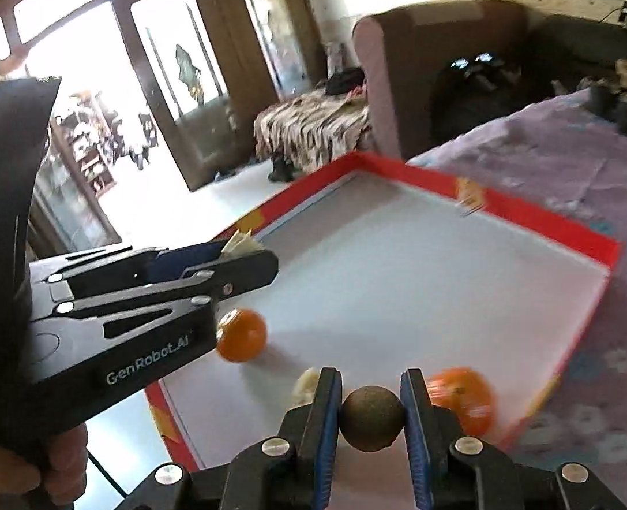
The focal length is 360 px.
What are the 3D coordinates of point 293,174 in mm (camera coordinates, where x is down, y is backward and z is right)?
(-554, -2419, -148)

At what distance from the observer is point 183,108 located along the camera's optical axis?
2725mm

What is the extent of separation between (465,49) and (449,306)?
1.51 m

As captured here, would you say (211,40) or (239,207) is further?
(211,40)

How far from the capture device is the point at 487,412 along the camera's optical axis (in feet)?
0.40

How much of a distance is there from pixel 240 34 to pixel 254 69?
371 millimetres

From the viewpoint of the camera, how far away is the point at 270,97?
3034 mm

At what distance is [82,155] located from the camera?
3793 mm

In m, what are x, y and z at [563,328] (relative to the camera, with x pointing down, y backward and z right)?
(0.039, -0.159, 0.138)

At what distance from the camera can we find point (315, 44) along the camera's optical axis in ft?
9.87

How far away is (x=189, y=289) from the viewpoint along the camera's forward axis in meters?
0.13

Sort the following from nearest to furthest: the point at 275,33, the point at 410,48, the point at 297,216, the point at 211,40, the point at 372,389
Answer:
the point at 372,389 < the point at 297,216 < the point at 410,48 < the point at 211,40 < the point at 275,33

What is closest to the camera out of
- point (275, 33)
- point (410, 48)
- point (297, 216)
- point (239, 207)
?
point (297, 216)

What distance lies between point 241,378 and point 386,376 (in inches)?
3.42

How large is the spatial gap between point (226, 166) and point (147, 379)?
3217 mm

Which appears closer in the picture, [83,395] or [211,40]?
[83,395]

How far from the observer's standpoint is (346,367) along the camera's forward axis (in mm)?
189

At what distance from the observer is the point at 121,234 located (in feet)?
9.46

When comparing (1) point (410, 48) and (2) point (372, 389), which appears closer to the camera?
(2) point (372, 389)

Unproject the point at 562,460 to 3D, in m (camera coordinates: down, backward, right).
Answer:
(0.093, -0.112, 0.111)

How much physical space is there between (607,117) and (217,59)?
9.955 ft

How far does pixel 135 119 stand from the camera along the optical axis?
3.73 meters

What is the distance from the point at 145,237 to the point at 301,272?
2694 millimetres
